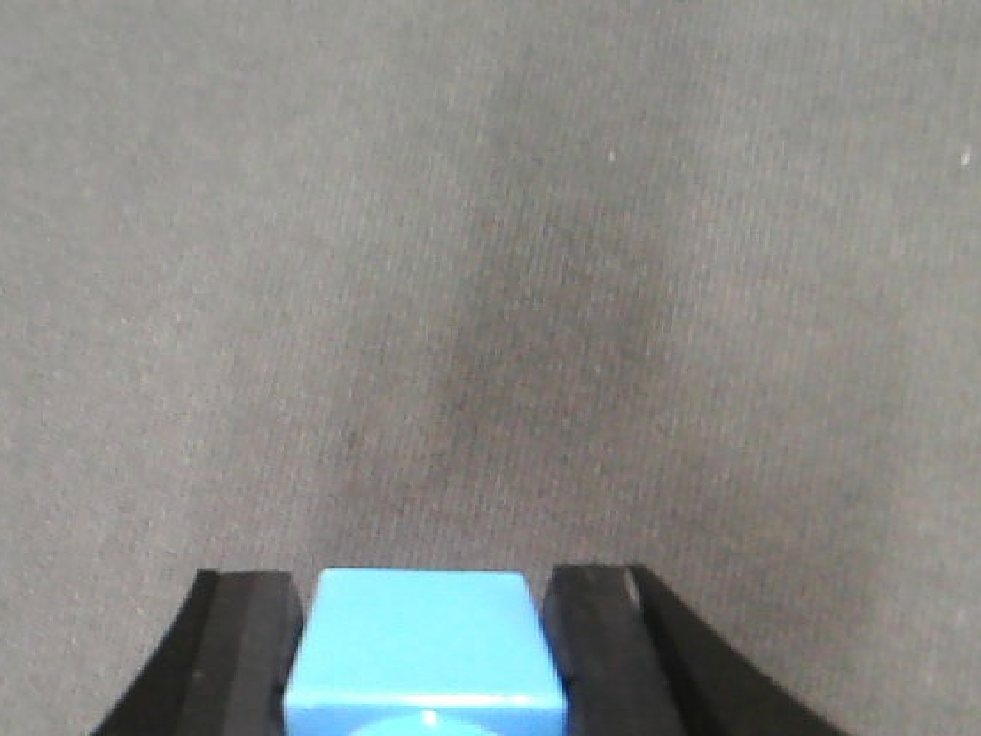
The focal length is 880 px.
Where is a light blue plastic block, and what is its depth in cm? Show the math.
Location: (424, 696)
Opposite edges: (287, 691), (564, 715)
Apparent size = √((564 - 287)² + (715 - 691)²) = 278 px
Actual size ≈ 2.8 cm
Distance = focal length × actual size / apparent size = 880 × 2.8 / 278 = 8.9 cm
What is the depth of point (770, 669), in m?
0.23
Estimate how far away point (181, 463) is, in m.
0.24
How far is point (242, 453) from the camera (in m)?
0.24
